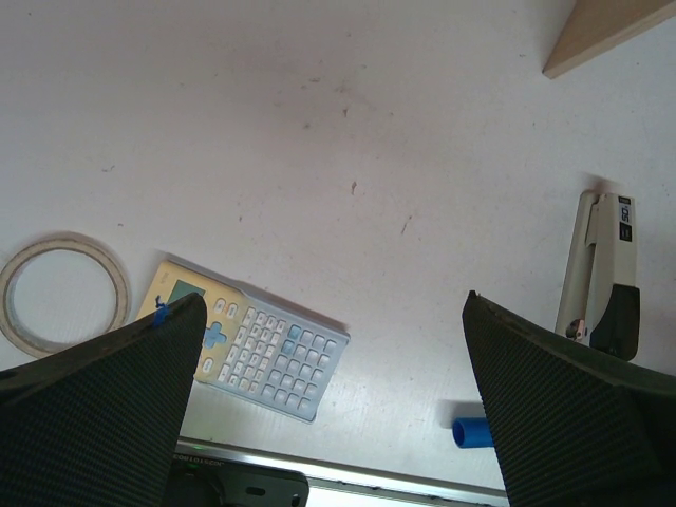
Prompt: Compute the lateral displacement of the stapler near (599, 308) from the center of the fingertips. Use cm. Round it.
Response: 23 cm to the right.

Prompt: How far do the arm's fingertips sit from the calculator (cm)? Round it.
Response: 20 cm.

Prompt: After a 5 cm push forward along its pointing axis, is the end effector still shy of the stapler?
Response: Yes.

